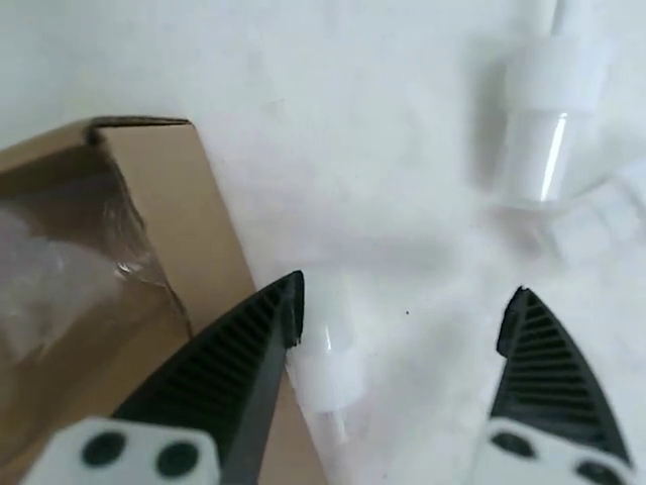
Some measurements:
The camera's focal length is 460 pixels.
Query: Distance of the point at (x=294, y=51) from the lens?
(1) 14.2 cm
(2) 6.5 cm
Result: 1
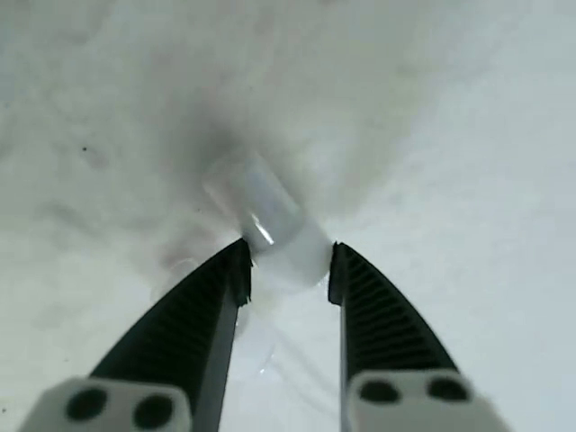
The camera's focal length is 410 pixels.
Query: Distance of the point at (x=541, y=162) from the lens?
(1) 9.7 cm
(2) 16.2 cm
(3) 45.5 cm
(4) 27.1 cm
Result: 2
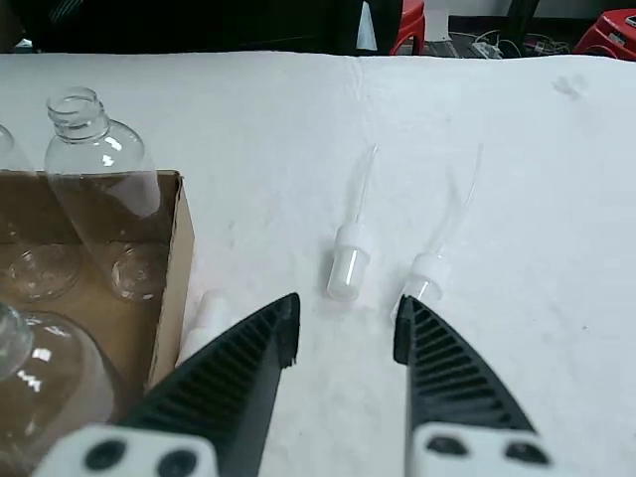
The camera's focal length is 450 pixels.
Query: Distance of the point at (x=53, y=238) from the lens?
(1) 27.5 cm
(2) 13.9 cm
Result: 1
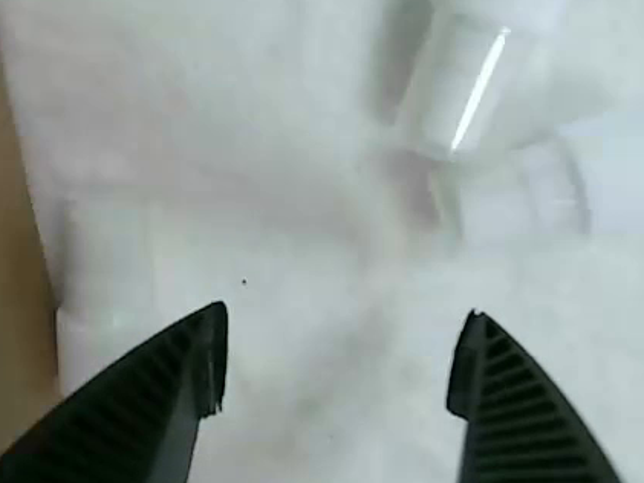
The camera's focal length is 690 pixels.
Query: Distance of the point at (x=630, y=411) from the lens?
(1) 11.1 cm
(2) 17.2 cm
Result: 2
